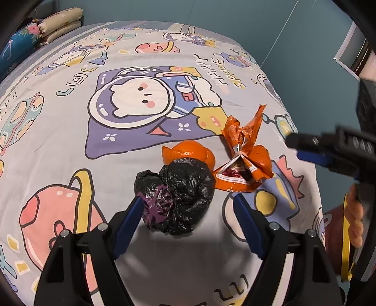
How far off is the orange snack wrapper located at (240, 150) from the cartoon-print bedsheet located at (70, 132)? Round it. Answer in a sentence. The distance is about 10 inches.
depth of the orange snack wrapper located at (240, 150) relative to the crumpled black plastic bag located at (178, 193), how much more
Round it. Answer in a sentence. That's about 3 inches.
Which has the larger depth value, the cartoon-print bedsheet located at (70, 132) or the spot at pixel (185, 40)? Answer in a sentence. The spot at pixel (185, 40) is the farther one.
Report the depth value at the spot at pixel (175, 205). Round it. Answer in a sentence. The spot at pixel (175, 205) sits about 5 inches away.
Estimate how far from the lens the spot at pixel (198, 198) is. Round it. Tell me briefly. 5 inches or so.
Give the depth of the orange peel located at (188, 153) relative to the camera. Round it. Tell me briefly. Roughly 6 inches from the viewpoint.
